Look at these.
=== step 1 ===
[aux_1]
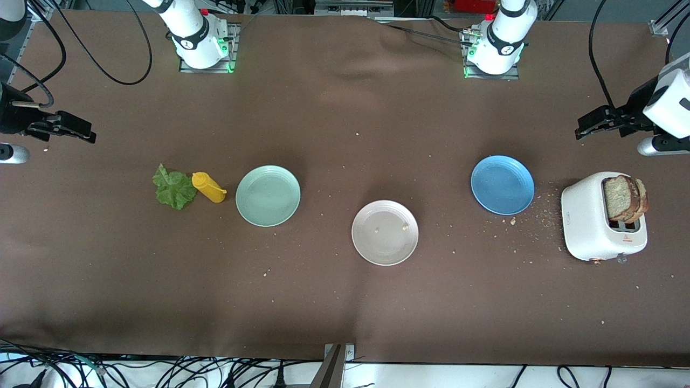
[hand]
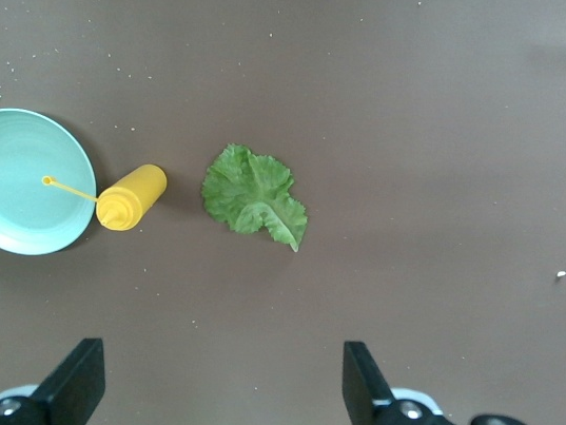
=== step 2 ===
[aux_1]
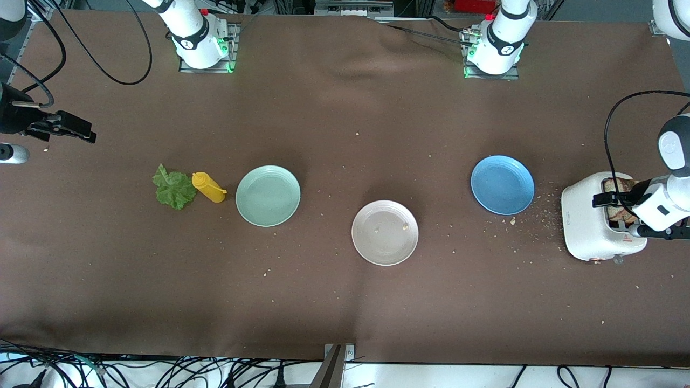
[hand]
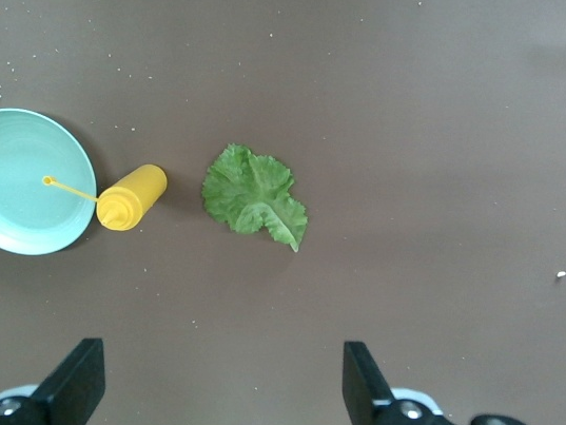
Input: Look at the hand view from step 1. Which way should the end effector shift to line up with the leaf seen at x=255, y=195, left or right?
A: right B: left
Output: A
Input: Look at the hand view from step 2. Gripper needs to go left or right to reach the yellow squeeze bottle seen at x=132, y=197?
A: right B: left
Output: B
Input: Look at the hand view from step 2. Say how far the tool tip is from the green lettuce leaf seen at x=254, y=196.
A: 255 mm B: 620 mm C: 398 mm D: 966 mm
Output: C
